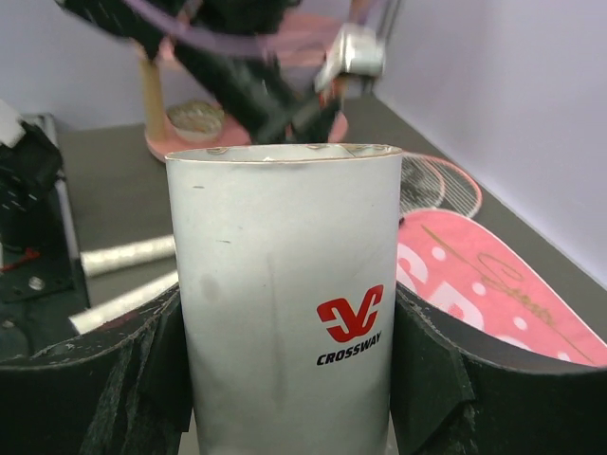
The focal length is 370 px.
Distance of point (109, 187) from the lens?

0.569 m.

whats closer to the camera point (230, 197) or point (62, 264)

Point (230, 197).

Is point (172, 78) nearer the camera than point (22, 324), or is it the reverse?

Point (22, 324).

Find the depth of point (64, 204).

0.531 m.

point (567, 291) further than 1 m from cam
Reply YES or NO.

NO.

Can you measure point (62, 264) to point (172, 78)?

0.431 m.

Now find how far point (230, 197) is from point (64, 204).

0.566 m.

